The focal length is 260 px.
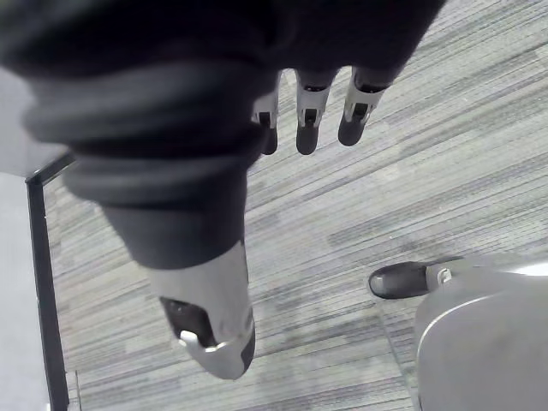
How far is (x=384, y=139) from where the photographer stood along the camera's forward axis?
24.67 inches

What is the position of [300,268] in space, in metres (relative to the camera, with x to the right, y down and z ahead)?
(0.085, 0.137, 0.655)

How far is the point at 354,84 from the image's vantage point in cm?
11.6

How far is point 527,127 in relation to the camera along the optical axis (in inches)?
20.71

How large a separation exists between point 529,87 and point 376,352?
65.5cm

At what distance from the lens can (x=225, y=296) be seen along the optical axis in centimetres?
7.0

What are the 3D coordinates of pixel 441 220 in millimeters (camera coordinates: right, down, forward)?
(379, 13, 561)

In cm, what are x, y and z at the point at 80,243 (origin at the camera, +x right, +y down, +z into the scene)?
(-69.8, 11.0, 97.2)

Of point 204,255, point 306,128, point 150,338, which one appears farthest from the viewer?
point 150,338

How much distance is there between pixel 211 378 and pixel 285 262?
0.375 m

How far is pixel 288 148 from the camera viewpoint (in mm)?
719

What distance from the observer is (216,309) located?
0.070m

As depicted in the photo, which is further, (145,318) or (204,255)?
(145,318)

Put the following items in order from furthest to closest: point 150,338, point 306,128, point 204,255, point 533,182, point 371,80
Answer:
point 150,338
point 533,182
point 306,128
point 371,80
point 204,255

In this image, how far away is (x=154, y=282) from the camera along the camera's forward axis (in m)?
0.064

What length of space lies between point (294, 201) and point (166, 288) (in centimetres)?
63.4

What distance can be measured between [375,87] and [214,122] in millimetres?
100

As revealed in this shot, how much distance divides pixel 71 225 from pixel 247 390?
0.892 metres

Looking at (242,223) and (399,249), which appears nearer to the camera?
(242,223)

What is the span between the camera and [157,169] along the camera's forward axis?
0.048 m

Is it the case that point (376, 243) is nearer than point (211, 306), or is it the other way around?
point (211, 306)

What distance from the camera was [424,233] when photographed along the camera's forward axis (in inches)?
22.37

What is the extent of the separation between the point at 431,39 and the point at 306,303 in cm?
70.8
